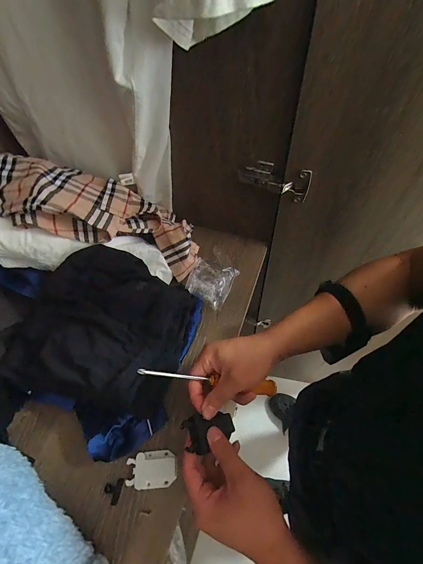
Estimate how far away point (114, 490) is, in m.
0.36
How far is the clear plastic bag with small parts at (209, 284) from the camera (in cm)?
51.7
